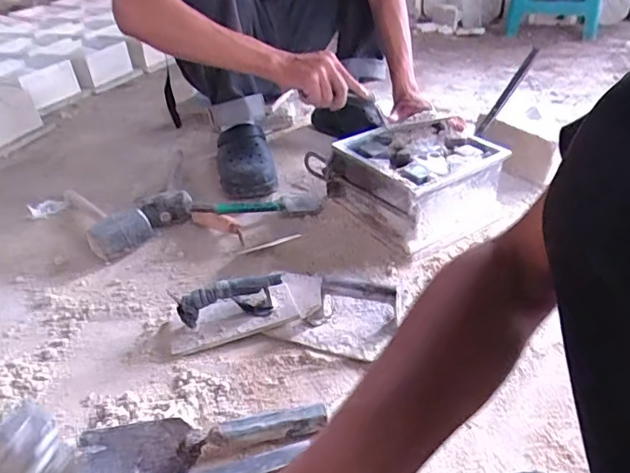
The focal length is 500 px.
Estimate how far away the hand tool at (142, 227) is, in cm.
91.1
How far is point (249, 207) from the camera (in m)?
0.934
